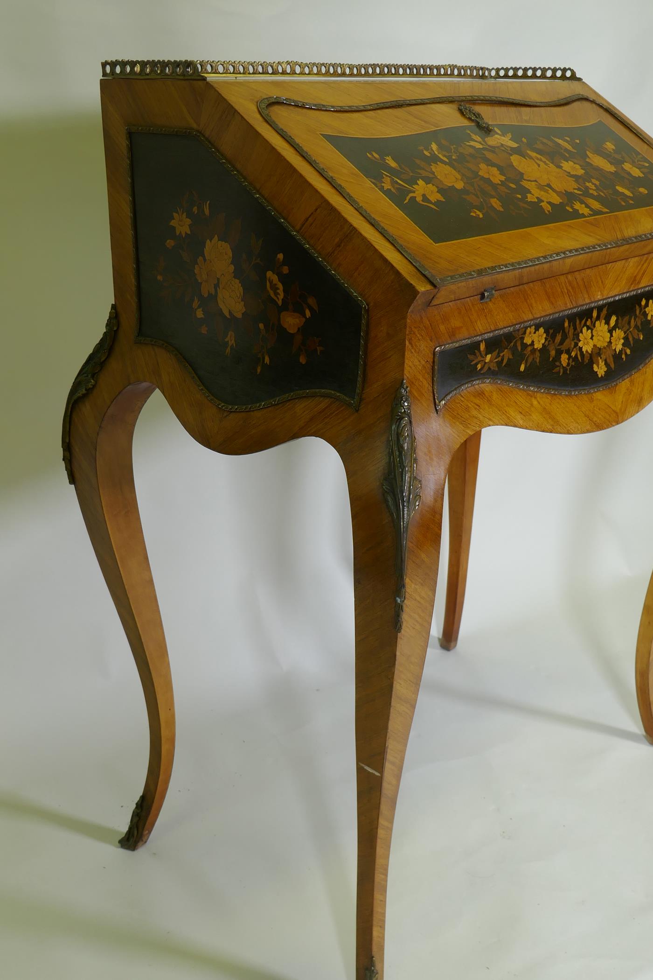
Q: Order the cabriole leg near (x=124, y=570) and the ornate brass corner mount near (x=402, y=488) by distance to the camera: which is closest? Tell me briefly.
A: Going with the ornate brass corner mount.
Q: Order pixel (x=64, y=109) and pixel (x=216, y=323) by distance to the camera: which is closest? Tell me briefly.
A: Going with pixel (x=216, y=323).
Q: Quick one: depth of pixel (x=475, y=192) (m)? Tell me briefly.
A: Somewhere near 1.45 meters.
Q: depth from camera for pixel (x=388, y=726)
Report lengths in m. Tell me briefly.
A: About 1.37 meters from the camera.
